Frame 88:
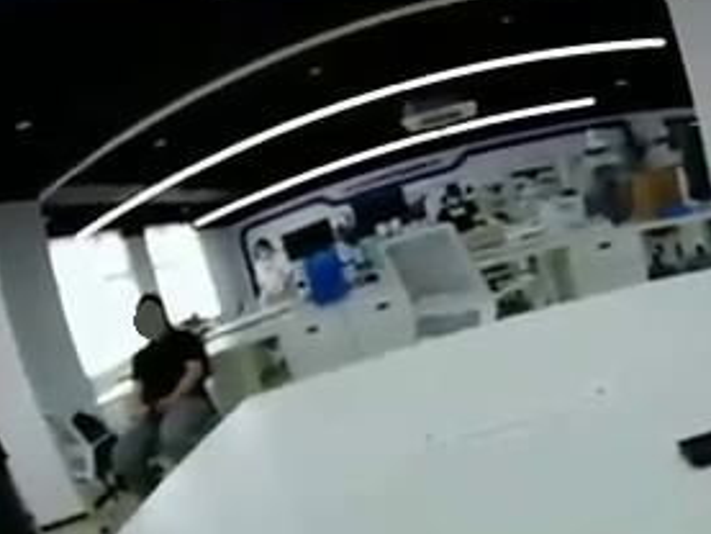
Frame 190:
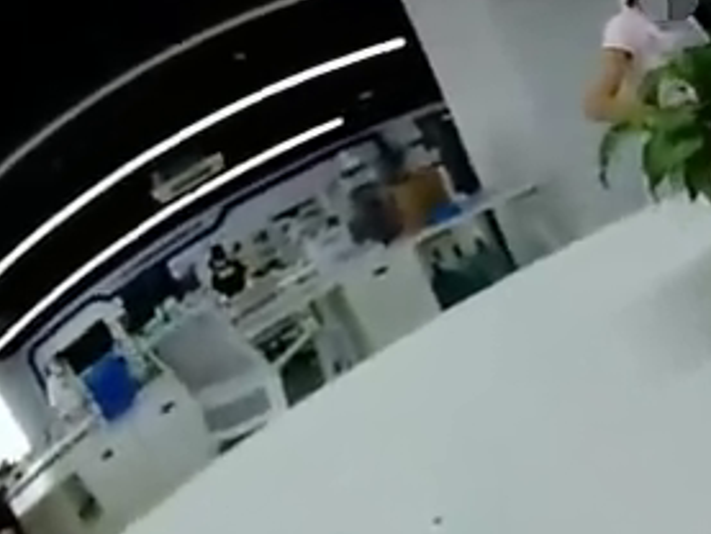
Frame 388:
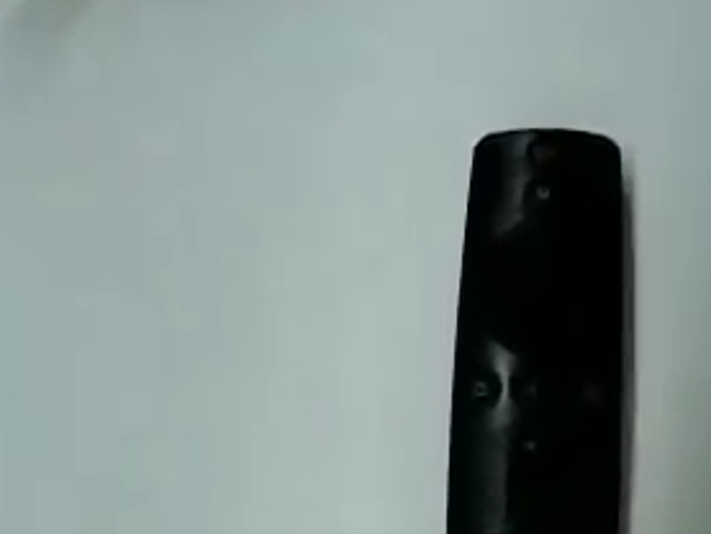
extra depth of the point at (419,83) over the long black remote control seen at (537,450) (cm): 7
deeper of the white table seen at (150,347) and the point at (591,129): white table seen at (150,347)
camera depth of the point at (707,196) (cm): 12
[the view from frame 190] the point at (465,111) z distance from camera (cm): 356
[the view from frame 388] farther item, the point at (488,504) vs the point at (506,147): point at (506,147)
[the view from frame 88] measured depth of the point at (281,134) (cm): 563
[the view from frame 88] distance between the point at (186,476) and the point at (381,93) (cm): 464
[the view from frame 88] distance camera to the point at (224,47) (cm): 366
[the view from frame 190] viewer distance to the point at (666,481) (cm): 29
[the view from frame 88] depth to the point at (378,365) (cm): 109
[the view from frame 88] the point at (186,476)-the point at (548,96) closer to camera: point at (186,476)
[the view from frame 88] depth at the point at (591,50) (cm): 465
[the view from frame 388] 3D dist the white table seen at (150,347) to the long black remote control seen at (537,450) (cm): 12
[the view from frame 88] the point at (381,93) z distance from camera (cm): 500
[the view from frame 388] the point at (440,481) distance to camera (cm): 12
